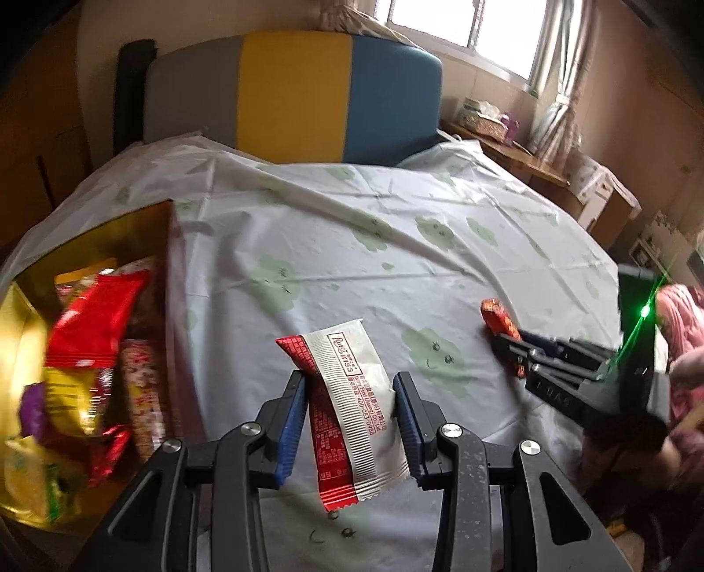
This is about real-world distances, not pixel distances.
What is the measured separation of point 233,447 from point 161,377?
0.108m

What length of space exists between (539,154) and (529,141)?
0.152 m

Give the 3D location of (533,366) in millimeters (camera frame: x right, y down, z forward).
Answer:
(130, 42, 156)

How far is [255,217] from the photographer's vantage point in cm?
28.7

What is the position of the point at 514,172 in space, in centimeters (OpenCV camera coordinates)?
(63.2, -52.0, 80.7)

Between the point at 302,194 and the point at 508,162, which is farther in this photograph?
the point at 508,162

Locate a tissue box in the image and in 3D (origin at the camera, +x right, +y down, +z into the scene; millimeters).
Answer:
(482, 116), at (588, -846, 873)

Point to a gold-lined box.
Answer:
(93,237)

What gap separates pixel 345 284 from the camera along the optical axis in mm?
239

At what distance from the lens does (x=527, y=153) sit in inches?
41.52

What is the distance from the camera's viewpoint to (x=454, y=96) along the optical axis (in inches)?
39.34

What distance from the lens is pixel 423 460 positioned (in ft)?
0.221

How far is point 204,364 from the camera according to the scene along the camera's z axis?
17.0cm

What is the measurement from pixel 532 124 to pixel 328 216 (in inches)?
69.43

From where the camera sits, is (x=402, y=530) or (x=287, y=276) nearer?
(x=402, y=530)

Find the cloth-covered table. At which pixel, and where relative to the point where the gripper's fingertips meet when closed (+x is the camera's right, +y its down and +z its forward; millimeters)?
(334, 246), offset (-16, -97, 142)

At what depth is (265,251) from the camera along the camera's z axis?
0.829 feet

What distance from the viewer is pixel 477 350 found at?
21.4cm

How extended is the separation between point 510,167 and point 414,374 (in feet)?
3.267

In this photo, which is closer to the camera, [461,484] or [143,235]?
[461,484]
